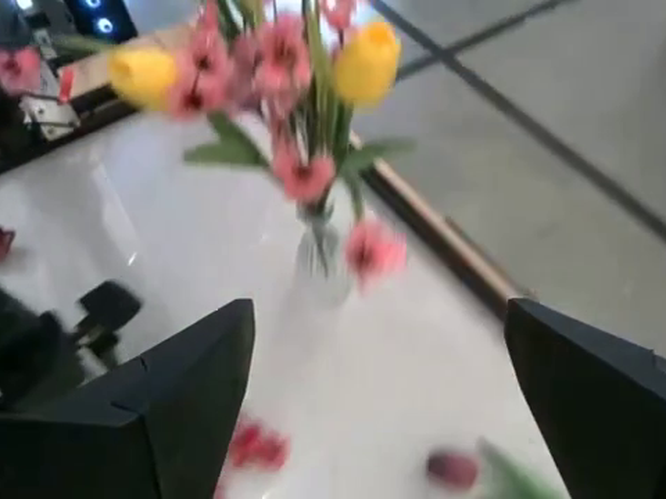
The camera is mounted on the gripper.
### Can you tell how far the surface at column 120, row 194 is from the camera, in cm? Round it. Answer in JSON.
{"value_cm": 63}

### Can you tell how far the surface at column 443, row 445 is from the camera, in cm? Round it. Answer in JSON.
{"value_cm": 44}

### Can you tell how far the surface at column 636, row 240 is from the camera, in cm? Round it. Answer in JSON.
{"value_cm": 152}

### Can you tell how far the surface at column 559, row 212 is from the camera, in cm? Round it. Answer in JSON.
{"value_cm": 159}

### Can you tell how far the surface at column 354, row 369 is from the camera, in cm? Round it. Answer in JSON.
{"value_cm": 49}

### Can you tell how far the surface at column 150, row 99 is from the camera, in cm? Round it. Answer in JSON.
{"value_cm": 24}

